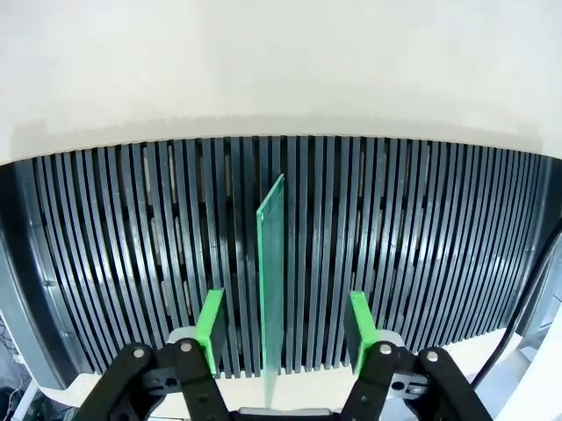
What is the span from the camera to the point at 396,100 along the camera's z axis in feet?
0.634

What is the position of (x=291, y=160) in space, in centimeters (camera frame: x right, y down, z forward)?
(0.6, -3.3, 17.8)

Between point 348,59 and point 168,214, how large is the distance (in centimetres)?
14.9

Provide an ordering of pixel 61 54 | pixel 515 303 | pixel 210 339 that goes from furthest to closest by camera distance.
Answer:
pixel 515 303
pixel 61 54
pixel 210 339

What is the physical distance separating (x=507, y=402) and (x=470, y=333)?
35.9 centimetres

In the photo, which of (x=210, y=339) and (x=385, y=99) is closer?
(x=210, y=339)

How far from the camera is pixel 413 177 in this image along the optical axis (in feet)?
0.622

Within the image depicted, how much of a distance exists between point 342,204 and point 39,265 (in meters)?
0.212

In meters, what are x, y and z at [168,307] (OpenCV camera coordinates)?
(-0.077, 0.061, 0.201)

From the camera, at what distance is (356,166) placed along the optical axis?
183 mm

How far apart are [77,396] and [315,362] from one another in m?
0.250

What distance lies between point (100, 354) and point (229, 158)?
18.3 centimetres

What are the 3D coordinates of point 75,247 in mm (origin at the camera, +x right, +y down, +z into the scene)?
(-134, 19, 175)

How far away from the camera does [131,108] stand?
174 millimetres

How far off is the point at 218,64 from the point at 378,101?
0.106 m

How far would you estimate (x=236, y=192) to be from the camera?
0.180 m

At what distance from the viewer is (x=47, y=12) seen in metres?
0.139

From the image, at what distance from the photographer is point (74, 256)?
176mm

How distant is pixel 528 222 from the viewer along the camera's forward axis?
216 millimetres

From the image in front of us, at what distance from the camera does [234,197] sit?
181 millimetres

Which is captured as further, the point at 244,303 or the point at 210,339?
the point at 244,303

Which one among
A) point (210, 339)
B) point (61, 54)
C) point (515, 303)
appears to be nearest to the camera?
point (210, 339)

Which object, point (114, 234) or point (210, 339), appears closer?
point (210, 339)
